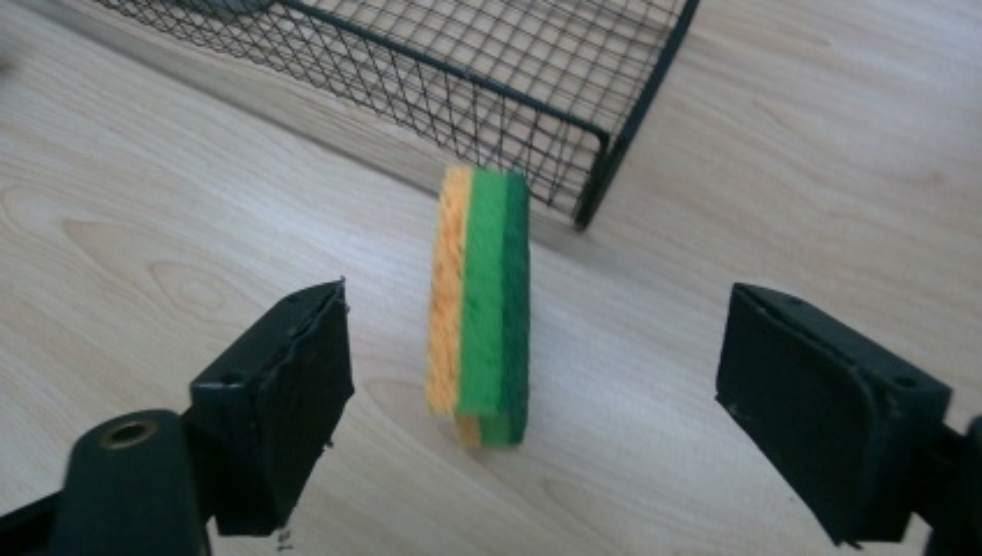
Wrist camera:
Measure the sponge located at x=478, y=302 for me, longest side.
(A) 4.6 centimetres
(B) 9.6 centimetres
B
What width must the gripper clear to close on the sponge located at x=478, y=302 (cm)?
2.7 centimetres.
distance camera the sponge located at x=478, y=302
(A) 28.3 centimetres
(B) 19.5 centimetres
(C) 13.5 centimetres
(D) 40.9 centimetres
C
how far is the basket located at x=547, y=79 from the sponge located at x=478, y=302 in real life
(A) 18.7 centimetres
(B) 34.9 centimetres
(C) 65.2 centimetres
A
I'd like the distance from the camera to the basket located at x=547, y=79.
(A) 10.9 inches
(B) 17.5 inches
A
